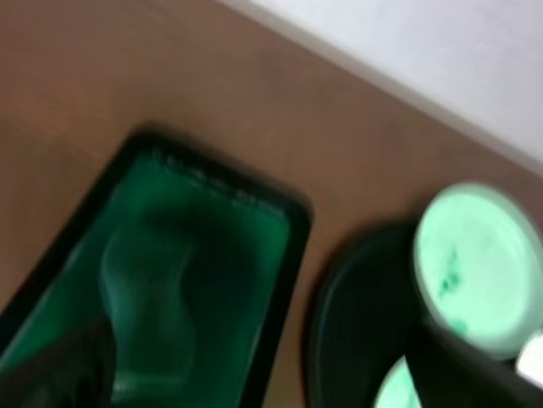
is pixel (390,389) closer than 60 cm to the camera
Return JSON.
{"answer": true}
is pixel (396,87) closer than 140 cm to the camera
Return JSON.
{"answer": true}
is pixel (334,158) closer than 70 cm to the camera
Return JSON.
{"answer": true}
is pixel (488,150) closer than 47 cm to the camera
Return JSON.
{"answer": false}
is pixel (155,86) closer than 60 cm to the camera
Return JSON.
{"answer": true}
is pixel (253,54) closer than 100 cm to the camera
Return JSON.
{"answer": true}
